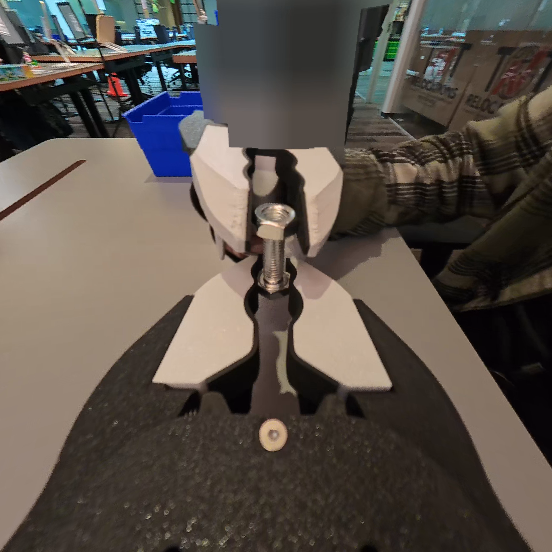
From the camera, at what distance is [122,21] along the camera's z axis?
174.20 inches

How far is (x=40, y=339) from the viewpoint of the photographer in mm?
213

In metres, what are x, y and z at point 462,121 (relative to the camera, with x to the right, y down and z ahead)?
(1.920, -1.594, 2.385)

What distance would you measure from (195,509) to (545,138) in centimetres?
39.8

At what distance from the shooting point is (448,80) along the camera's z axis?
2.550m

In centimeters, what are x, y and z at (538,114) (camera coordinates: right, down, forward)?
(27.2, -16.8, 24.0)

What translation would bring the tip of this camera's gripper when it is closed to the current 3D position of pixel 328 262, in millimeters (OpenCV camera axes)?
(65, -7, 139)

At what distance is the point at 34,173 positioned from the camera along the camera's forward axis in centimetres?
46.3

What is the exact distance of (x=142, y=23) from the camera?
4601 millimetres

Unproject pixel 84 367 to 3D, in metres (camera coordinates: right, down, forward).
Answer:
(-0.161, 0.077, 0.195)

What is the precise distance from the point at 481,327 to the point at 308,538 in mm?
357

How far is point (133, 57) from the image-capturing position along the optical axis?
2.801 meters

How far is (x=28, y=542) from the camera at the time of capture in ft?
0.127

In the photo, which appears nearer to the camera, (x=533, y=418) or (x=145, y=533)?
(x=145, y=533)

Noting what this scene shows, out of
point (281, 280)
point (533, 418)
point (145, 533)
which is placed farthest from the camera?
point (533, 418)

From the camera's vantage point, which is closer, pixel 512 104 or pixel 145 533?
pixel 145 533

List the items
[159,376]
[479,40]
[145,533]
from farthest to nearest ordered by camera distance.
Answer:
[479,40], [159,376], [145,533]

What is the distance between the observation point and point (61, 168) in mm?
479

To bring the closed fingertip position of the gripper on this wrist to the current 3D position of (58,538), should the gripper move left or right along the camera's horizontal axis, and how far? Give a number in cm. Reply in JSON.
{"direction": "left", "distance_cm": 3.4}

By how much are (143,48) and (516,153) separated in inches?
180.03

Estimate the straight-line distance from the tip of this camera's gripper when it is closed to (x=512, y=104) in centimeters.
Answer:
35.9

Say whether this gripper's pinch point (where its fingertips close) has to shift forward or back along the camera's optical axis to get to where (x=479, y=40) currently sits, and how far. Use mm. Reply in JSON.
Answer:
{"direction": "forward", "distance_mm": 2059}

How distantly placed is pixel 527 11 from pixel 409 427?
11.406 ft

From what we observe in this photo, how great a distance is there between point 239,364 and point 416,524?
0.048m

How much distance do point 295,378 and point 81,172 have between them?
60.7 cm

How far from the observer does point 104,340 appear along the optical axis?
0.212 meters

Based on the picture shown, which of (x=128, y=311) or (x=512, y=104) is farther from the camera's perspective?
(x=512, y=104)
